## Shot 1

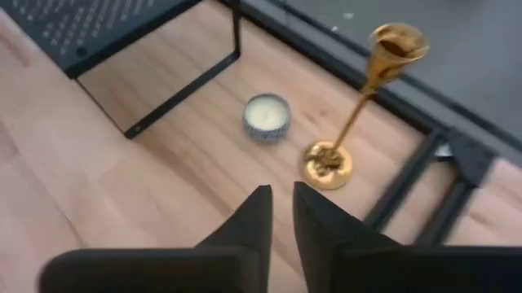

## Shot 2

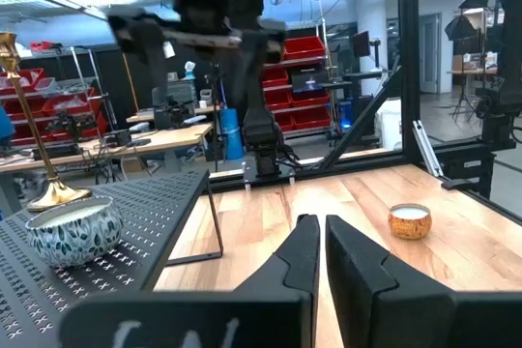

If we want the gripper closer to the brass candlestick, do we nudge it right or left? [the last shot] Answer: Left
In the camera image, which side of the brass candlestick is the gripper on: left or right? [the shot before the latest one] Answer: Left
